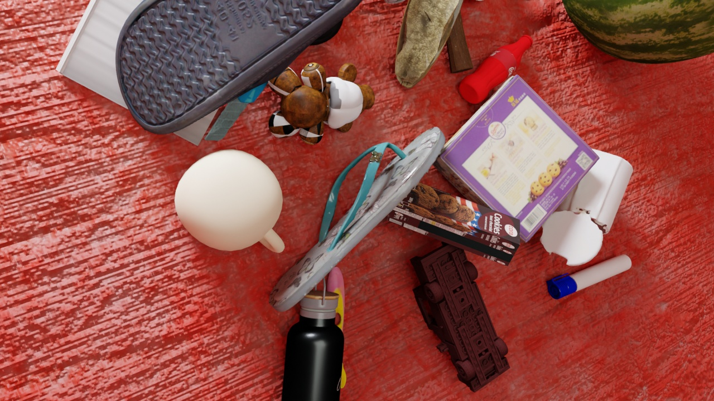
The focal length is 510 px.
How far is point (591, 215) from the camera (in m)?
0.623
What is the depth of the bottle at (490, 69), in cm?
64.4
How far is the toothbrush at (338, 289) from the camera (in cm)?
57.6
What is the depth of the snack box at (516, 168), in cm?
61.7
